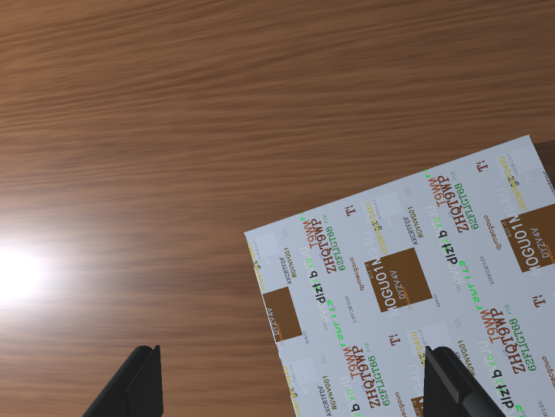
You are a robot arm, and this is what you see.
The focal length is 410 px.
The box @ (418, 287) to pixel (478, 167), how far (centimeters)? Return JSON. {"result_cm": 9.6}
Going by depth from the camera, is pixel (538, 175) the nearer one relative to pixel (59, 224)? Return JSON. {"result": true}
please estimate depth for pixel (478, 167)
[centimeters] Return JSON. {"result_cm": 29.3}
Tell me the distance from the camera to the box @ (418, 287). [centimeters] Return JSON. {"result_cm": 29.2}
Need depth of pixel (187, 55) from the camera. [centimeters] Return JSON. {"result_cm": 40.2}
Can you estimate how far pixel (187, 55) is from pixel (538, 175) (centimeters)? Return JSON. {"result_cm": 32.2}
